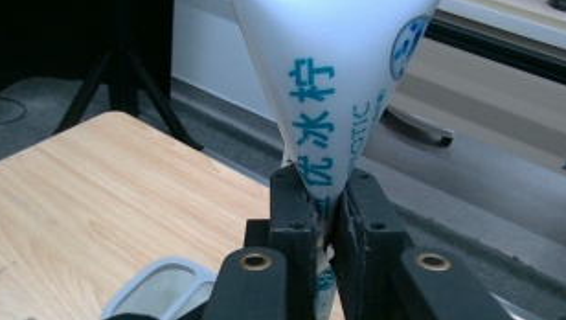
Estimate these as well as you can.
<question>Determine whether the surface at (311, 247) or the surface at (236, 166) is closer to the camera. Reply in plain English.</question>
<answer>The nearer one is the surface at (311, 247).</answer>
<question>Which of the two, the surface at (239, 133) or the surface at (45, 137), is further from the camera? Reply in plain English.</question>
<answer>The surface at (239, 133) lies farther out.</answer>
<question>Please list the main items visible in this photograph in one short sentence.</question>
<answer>A white tube with teal lettering, a light wooden tabletop, a pale rimmed object, black stand legs and a pale panelled surface with a dark handle are visible.</answer>
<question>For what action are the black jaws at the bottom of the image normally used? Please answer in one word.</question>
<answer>Gripping</answer>
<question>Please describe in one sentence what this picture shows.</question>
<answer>A black gripper holds a white tube printed with teal Chinese characters beside a light wooden tabletop.</answer>
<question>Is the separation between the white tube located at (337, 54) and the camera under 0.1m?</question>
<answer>yes</answer>
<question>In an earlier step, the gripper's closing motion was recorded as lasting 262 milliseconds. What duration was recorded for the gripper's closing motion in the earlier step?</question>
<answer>The recorded duration was 262 milliseconds.</answer>
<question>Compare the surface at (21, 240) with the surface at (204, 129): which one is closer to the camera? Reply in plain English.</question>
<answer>The surface at (21, 240) is closer.</answer>
